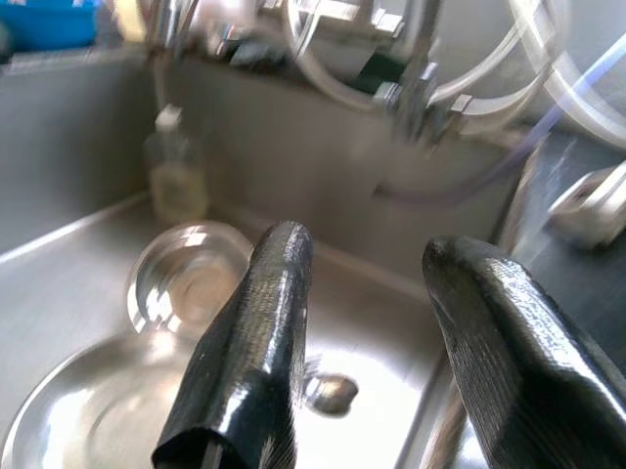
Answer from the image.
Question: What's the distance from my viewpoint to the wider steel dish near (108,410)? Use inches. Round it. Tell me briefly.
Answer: Depth: 14 inches.

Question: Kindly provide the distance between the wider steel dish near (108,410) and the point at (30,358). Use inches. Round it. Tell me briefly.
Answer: ~5 inches

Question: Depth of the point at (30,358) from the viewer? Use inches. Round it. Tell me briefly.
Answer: It's about 16 inches away.

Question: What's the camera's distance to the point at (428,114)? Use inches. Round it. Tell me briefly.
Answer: The camera is 12 inches from the point at (428,114).

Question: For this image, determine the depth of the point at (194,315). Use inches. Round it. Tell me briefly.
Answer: Approximately 18 inches.

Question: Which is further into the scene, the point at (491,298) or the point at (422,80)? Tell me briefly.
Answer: The point at (422,80) is the more distant one.

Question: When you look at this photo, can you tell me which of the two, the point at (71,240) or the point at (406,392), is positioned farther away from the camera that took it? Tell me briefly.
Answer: The point at (71,240) is deeper.

